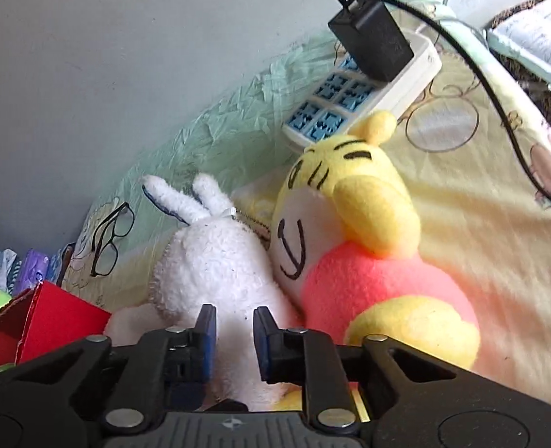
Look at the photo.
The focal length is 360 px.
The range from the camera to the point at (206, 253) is 19.3 centimeters.
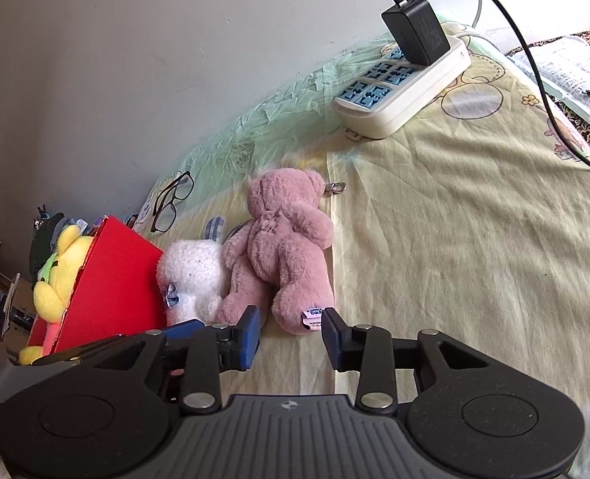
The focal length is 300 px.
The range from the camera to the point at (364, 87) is 29.6 centimeters.
